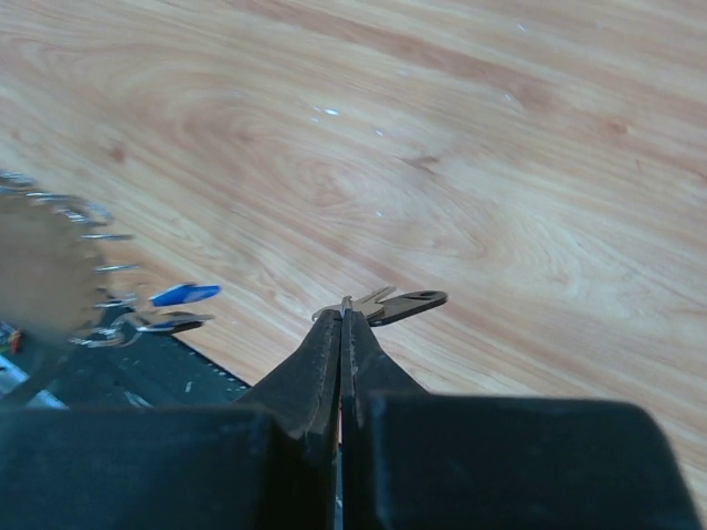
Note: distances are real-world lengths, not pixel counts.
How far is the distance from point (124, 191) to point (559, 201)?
337 millimetres

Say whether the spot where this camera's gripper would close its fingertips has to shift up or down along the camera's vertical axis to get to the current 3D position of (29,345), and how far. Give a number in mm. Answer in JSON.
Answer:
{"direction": "down", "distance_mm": 60}

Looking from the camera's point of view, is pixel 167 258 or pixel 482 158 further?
pixel 167 258

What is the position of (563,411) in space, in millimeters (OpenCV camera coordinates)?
(15, 10, 34)

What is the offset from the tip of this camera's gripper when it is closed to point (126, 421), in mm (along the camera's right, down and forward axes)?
(-6, -6, -116)

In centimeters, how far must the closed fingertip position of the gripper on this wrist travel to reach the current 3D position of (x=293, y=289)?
20.0

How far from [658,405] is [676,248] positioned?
0.291 ft

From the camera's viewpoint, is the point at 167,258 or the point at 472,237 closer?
the point at 472,237

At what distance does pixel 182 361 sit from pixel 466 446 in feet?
1.267

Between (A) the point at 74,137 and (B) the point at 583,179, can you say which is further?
(A) the point at 74,137

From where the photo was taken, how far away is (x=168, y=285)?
386mm

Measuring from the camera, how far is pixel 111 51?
0.392 meters

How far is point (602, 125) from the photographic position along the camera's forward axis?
271 millimetres

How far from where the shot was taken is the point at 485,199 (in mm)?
296

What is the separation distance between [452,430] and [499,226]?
10.85 inches

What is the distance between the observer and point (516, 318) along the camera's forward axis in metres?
0.294

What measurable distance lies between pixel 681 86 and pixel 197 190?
0.322 meters

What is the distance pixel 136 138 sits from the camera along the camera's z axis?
0.388 m

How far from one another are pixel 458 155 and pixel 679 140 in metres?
0.118

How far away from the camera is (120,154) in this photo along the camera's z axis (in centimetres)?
39.4

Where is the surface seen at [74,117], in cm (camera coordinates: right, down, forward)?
(-24.8, -13.1, 41.1)

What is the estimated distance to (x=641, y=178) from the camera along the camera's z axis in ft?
0.873

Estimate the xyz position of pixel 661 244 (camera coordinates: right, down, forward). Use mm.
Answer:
(170, -11, 265)

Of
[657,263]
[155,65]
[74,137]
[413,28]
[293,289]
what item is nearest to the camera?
[657,263]

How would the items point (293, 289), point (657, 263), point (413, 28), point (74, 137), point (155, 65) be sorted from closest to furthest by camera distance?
point (657, 263)
point (413, 28)
point (293, 289)
point (155, 65)
point (74, 137)

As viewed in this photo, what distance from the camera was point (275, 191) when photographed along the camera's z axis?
34.6 centimetres

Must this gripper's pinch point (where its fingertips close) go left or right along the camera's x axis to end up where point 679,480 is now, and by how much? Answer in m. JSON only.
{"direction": "right", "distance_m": 0.032}
